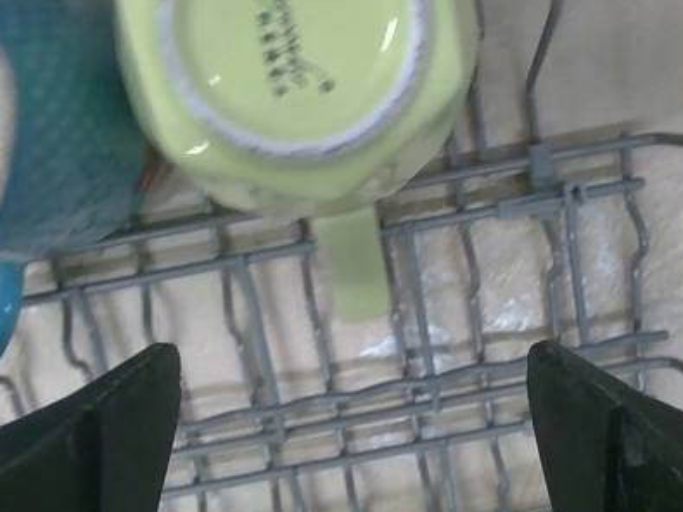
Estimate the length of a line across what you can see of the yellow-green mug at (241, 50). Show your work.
Real size ≈ 6.5 cm
Edges: (116, 5), (451, 127)
Apparent size = sqrt((451 - 116)^2 + (127 - 5)^2) = 357 px
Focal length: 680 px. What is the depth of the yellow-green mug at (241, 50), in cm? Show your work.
Distance = focal length * real size / apparent size = 680 * 6.5 / 357 = 12.4 cm
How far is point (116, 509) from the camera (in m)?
0.110
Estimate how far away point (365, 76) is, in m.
0.121
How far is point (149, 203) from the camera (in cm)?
23.8
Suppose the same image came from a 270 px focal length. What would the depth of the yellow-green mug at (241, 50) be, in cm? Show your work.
Distance = focal length * real size / apparent size = 270 * 6.5 / 357 = 4.9 cm
